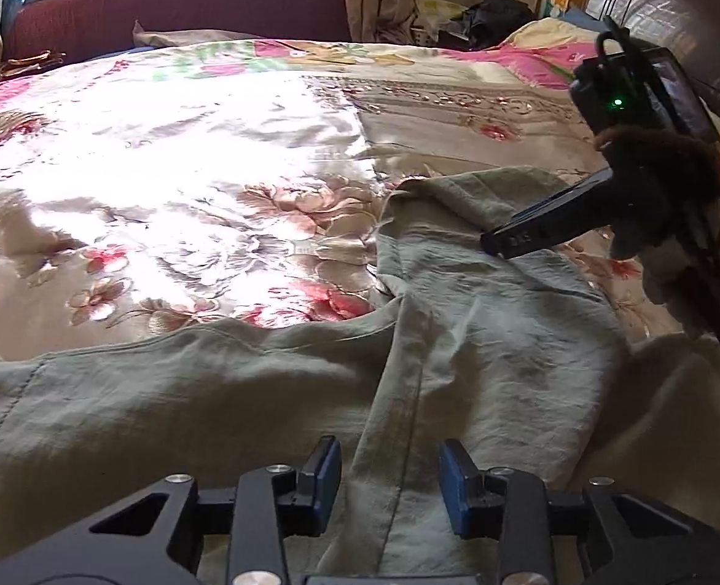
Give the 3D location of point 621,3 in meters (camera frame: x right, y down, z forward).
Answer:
(0.832, -0.993, 1.114)

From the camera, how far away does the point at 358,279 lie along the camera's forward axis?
0.959ft

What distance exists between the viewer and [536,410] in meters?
0.17

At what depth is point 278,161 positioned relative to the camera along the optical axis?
0.43 meters

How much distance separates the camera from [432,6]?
1.84 m

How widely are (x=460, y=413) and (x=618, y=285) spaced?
0.24m

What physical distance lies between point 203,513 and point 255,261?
0.23m

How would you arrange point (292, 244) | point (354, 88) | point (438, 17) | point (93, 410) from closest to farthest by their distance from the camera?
point (93, 410) → point (292, 244) → point (354, 88) → point (438, 17)

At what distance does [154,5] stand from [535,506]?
2.20m

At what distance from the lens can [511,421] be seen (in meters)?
0.17

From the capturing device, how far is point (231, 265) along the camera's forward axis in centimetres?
28.9

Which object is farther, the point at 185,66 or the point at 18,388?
the point at 185,66

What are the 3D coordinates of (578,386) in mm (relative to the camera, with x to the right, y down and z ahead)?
(96, 40, 182)

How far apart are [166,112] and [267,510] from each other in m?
0.59

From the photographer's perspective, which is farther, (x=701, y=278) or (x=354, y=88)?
(x=354, y=88)

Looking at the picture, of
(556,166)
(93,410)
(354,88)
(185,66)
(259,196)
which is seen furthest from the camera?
(185,66)

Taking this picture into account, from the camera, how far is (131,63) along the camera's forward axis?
0.85 m

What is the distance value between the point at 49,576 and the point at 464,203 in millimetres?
359

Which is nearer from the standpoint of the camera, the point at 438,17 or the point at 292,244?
the point at 292,244

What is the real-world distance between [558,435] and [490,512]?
89 mm

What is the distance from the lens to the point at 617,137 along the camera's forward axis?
0.553ft

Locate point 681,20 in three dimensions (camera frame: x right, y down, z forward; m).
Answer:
(0.904, -0.835, 0.912)

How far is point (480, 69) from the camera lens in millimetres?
948
